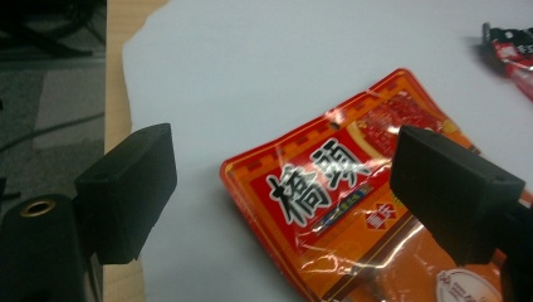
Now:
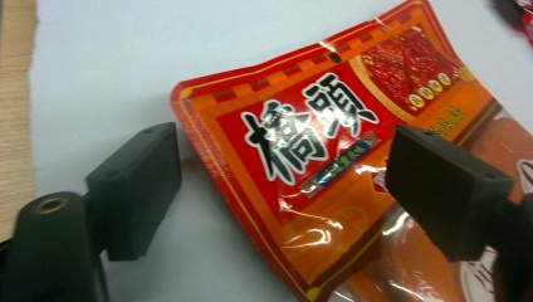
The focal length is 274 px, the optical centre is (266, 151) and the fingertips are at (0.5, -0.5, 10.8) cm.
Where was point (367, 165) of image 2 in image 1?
[362, 208]
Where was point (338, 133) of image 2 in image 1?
[338, 185]
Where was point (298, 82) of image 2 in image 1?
[307, 149]
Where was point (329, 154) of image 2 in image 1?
[332, 201]
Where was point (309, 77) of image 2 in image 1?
[315, 144]
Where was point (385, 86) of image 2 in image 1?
[376, 144]
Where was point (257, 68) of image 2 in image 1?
[276, 142]
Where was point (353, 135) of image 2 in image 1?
[351, 185]
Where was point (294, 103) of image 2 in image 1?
[304, 165]
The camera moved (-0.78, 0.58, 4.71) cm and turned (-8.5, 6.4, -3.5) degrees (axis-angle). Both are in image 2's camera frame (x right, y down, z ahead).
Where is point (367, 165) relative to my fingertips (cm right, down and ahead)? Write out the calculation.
Match in image 1: (362, 208)
Lens distortion: small
Corrected for the turn = (362, 208) rotated by (8.5, -6.4, 3.5) degrees = (325, 170)
Disparity in x = 325 - 367 = -42 px
Pixels from centre = 325 - 266 = 59 px
Depth = (focal length × move right - pixels from centre × move ahead) / disparity = (274 × (-0.78) - 59 × 4.71) / (-42) = (-213.72 - 277.89) / (-42) = -491.61 / (-42) = 11.7 cm
Right of the camera = (x - centre x) × depth / focal length = (367 - 266) × 11.7 / 274 = 4.3 cm
Down from the camera = (y - centre y) × depth / focal length = (165 - 151) × 11.7 / 274 = 0.6 cm
Offset = (right, down, depth) - fingertips = (4.3, 0.6, 11.7) - (0.5, -0.5, 10.8) = (3.8, 1.1, 0.9) cm
If I closed now, would that point be between the fingertips? maybe
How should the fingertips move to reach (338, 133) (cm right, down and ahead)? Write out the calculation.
Match in image 1: (338, 185)
Lens distortion: small
Corrected for the turn = (338, 185) rotated by (8.5, -6.4, 3.5) degrees = (305, 147)
Disparity in x = 305 - 338 = -33 px
Pixels from centre = 305 - 266 = 39 px
Depth = (focal length × move right - pixels from centre × move ahead) / disparity = (274 × (-0.78) - 39 × 4.71) / (-33) = (-213.72 - 183.69) / (-33) = -397.41 / (-33) = 12.0 cm
Right of the camera = (x - centre x) × depth / focal length = (338 - 266) × 12.0 / 274 = 3.2 cm
Down from the camera = (y - centre y) × depth / focal length = (133 - 151) × 12.0 / 274 = -0.8 cm
Offset = (right, down, depth) - fingertips = (3.2, -0.8, 12.0) - (0.5, -0.5, 10.8) = (2.7, -0.3, 1.2) cm
If I closed now, would that point be between the fingertips? maybe
